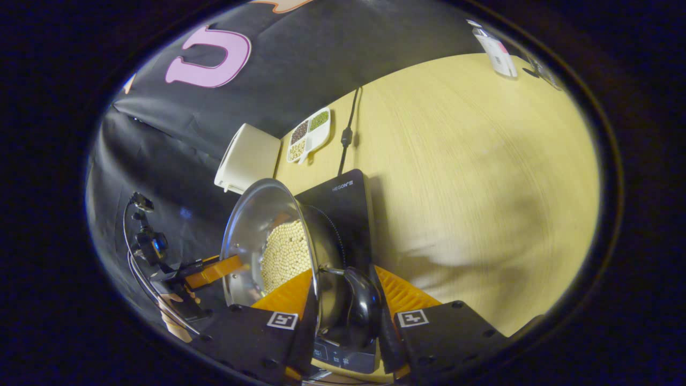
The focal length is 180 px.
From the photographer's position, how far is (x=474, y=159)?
17.2cm

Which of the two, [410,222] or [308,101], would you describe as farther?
[308,101]

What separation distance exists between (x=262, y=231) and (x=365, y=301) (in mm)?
244

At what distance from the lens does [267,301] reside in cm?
8.1

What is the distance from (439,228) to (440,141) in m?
0.14

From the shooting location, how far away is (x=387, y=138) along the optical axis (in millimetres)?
275

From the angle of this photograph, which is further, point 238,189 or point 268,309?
point 238,189

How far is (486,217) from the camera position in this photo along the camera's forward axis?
0.474ft

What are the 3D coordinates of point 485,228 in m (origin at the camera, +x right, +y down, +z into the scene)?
(0.159, 0.040, 0.142)

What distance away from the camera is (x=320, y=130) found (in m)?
0.39

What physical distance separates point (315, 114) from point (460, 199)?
0.44 metres

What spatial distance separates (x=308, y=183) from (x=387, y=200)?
200mm

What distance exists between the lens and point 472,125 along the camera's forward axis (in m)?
0.18

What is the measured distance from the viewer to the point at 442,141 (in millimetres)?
208

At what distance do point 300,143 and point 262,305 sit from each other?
435 mm

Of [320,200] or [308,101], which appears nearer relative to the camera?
[320,200]

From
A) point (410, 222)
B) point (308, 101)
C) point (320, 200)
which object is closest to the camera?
point (410, 222)

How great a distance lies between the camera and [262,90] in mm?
362

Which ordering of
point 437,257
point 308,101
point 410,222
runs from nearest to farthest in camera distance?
point 437,257 < point 410,222 < point 308,101

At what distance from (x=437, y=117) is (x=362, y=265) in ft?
0.89

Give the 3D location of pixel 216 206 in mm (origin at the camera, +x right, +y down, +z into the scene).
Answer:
(-592, 49, 642)

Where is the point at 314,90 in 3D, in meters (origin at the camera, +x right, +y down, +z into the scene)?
(-0.081, -0.337, 0.385)

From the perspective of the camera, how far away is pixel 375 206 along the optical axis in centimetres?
25.0
